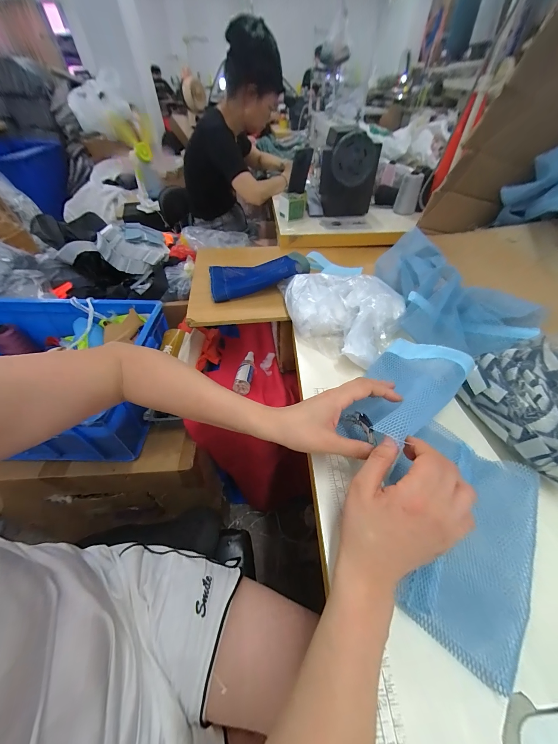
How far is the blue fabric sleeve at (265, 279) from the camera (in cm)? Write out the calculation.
Endpoints: (210, 285), (310, 268)
Physical size ≈ 23.0 cm
Apparent size = √((310 − 210)² + (285 − 268)²) = 101 px
Focal length ≈ 270 px
Distance = focal length × physical size / apparent size = 270 × 23.0 / 101 = 61.5 cm
